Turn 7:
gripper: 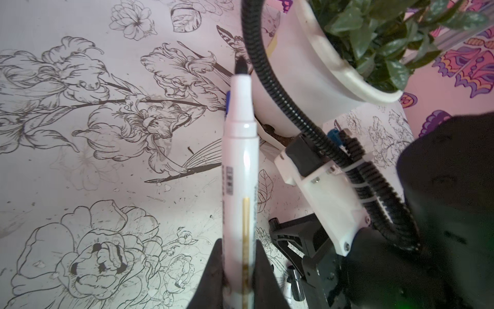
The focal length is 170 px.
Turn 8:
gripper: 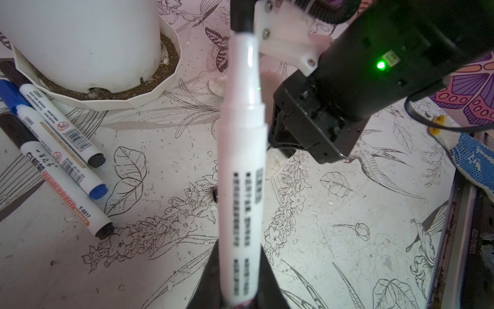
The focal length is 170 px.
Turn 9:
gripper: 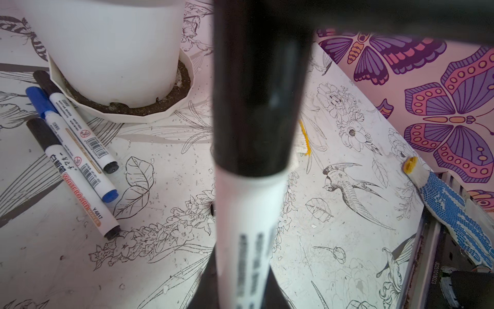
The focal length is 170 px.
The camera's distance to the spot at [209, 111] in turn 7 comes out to 24.5 cm.
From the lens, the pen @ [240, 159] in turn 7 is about 5.7 cm away.
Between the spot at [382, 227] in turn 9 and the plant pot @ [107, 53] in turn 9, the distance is 43.5 cm.
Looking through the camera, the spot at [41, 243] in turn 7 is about 14.3 cm away.
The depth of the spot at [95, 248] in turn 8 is 14.3 cm.
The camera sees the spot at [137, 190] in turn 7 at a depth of 18.2 cm.
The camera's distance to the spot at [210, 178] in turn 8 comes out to 19.1 cm.
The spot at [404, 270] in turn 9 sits 26.9 cm from the camera.
